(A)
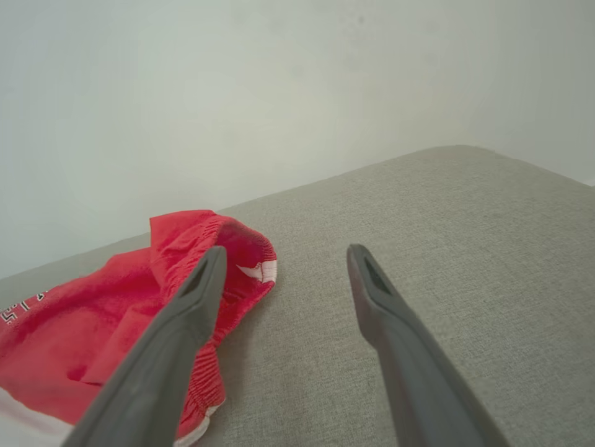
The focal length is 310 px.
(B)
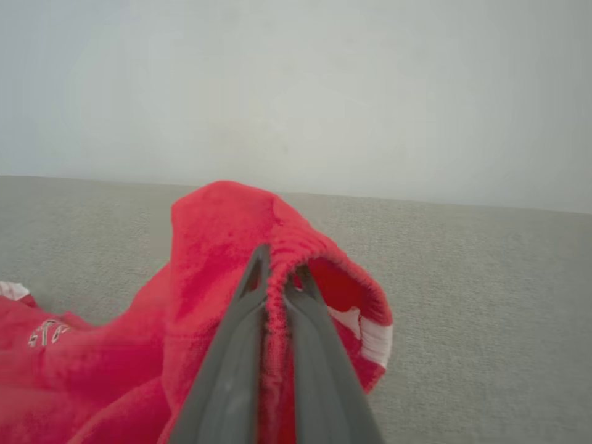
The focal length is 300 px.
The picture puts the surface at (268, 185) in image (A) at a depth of 64.0 cm.
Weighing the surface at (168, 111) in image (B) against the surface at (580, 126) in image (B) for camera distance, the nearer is the surface at (580, 126) in image (B).
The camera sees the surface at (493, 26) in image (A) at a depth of 56.3 cm.
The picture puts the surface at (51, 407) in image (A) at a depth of 17.2 cm.
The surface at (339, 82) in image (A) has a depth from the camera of 57.7 cm.
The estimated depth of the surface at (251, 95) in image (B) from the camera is 48.1 cm.
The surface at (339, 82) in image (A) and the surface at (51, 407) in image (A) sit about 59.8 cm from each other.
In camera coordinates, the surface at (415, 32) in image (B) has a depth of 39.8 cm.
